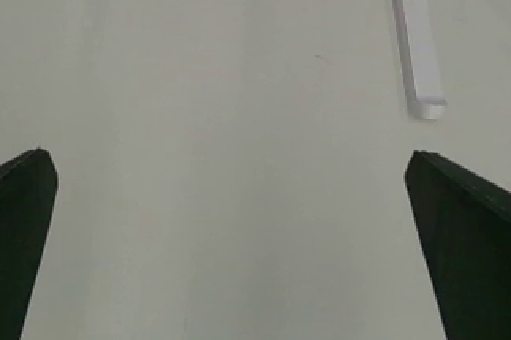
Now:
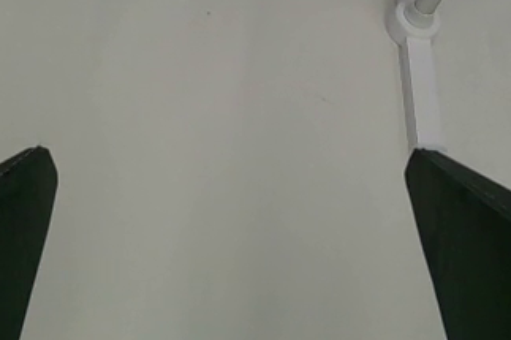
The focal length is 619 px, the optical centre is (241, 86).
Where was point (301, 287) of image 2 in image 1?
[302, 251]
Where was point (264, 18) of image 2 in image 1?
out of view
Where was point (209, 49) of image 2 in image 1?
[195, 10]
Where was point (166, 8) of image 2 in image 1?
out of view
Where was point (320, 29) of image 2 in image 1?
out of view
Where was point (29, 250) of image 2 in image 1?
on the gripper
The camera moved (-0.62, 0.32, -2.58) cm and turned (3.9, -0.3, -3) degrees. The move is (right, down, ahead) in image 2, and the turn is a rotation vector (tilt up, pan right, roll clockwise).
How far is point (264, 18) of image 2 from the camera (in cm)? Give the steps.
In image 1: out of view, so can't triangulate
Estimated depth ≈ 71.1 cm
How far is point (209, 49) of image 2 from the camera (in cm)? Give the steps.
In image 1: (195, 10)
Lens distortion: small
Corrected for the turn = (195, 10) rotated by (-3.9, 0.3, 3) degrees = (201, 50)
Disparity in x = 201 - 209 = -8 px, too small to triangulate
Estimated depth ≈ 67.3 cm
